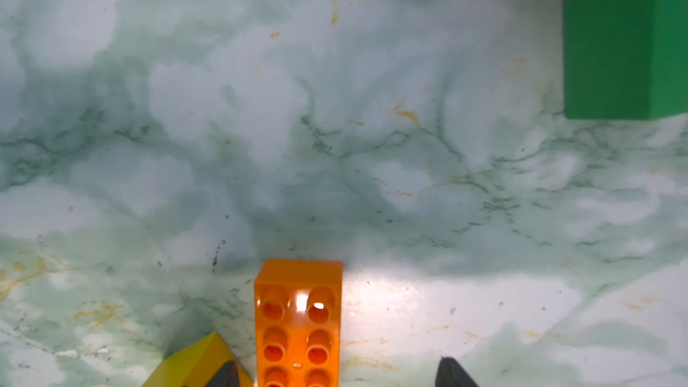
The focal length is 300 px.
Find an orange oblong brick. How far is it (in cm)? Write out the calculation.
Position in the image: (299, 287)
Endpoints: (256, 348), (339, 351)
Apparent size = sqrt((339 - 256)^2 + (351 - 348)^2) = 83 px
Physical size: about 3.0 cm
Depth = focal length * physical size / apparent size = 300 * 3.0 / 83 = 10.8 cm
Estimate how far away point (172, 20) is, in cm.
10.5
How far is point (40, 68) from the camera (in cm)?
11.0
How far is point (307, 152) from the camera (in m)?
0.114
